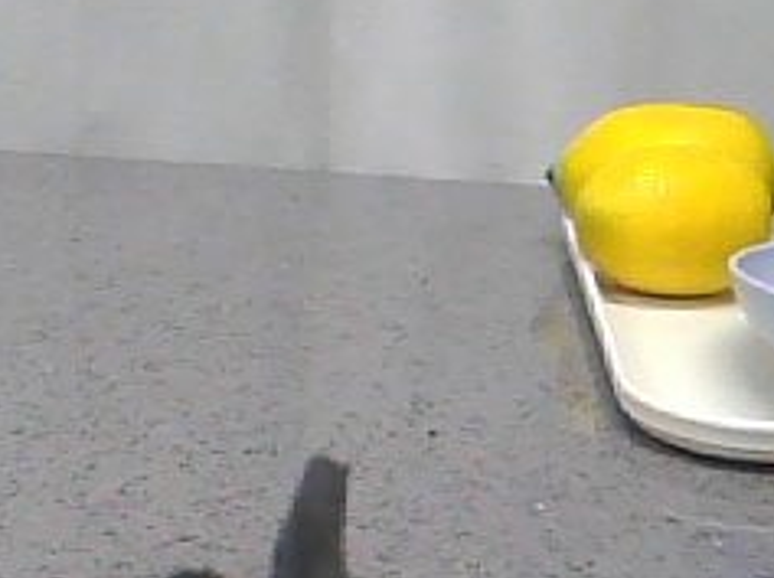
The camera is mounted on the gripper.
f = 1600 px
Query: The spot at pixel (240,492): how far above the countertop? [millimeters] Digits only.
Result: 0
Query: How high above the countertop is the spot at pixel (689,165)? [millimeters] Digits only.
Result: 50
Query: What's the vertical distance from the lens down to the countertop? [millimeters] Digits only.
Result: 173
